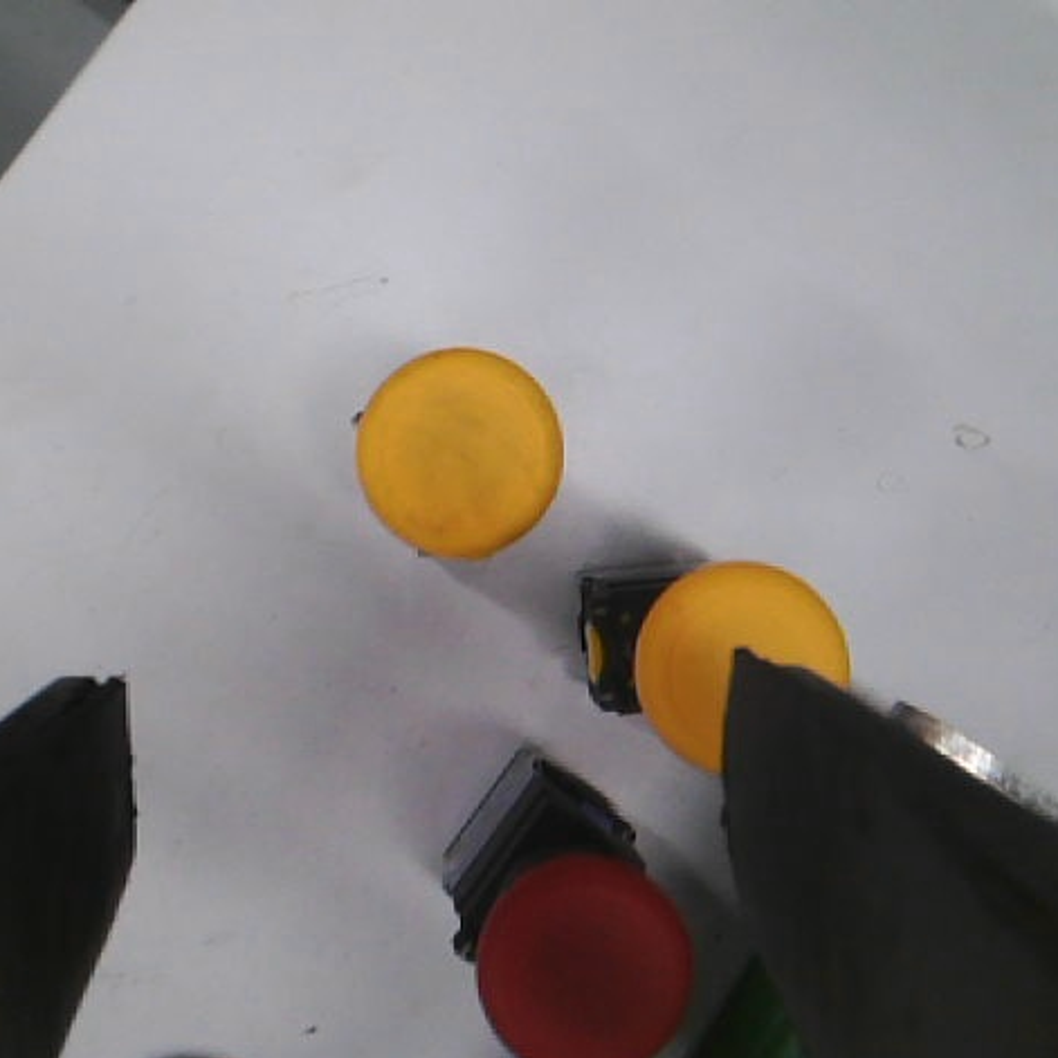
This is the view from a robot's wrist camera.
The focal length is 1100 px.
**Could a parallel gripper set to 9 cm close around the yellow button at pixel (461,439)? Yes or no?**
Yes

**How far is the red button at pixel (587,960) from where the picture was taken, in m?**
That's 0.196 m.

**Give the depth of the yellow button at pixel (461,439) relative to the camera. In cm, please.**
20.1 cm, roughly.

